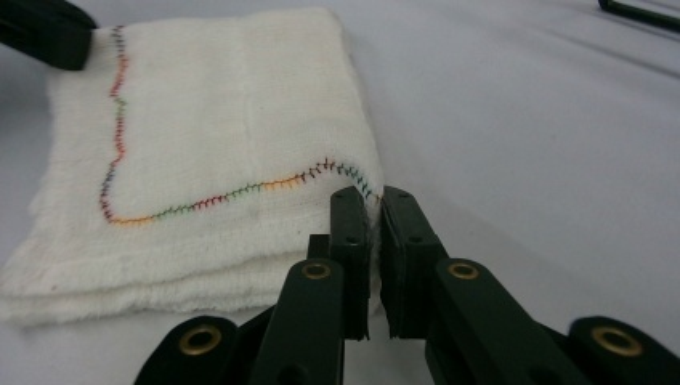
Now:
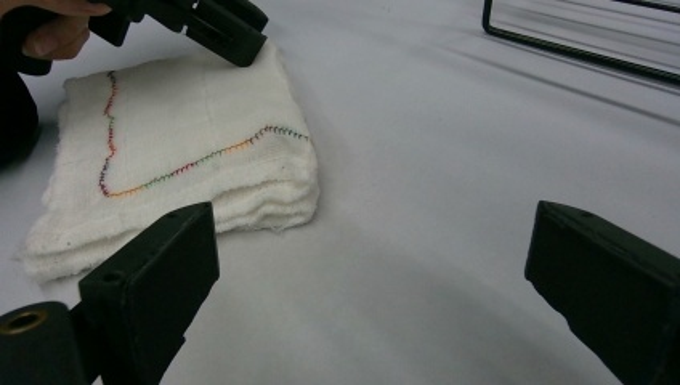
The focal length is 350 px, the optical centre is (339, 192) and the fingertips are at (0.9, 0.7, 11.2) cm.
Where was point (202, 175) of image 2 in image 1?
[234, 219]
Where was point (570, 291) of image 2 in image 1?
out of view
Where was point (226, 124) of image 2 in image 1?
[270, 143]
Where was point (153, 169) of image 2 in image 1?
[169, 193]
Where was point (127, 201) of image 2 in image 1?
[133, 235]
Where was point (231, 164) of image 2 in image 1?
[274, 210]
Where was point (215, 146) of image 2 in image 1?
[252, 176]
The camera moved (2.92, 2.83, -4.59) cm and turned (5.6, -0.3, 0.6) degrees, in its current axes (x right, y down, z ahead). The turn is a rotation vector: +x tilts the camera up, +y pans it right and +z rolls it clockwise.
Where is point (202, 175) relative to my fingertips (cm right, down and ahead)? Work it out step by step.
Same point in image 1: (234, 219)
Lens distortion: small
With the camera's turn undone = (234, 219) rotated by (-5.6, 0.3, -0.6) degrees = (235, 255)
Shift in y = 255 - 175 = 80 px
Pixels from centre = 255 - 192 = 63 px
Depth = (focal length × move down - pixels from centre × move ahead) / shift = (350 × 2.83 - 63 × (-4.59)) / 80 = (990.5 - (-289.17)) / 80 = 1279.67 / 80 = 16.0 cm
Right of the camera = (x - centre x) × depth / focal length = (202 - 339) × 16.0 / 350 = -6.3 cm
Down from the camera = (y - centre y) × depth / focal length = (175 - 192) × 16.0 / 350 = -0.8 cm
From the fingertips = (right, down, depth) - fingertips = (-6.3, -0.8, 16.0) - (0.9, 0.7, 11.2) = (-7.2, -1.5, 4.8) cm
Between the fingers? no
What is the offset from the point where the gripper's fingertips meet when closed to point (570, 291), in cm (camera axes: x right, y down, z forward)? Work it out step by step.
Same point in image 1: out of view, so can't triangulate
Estimated depth ≈ 8.0 cm
Right of the camera = (x - centre x) × depth / focal length = (570 - 339) × 8.0 / 350 = 5.3 cm
Down from the camera = (y - centre y) × depth / focal length = (291 - 192) × 8.0 / 350 = 2.3 cm
From the fingertips = (right, down, depth) - fingertips = (5.3, 2.3, 8.0) - (0.9, 0.7, 11.2) = (4.4, 1.6, -3.2) cm
Between the fingers? maybe
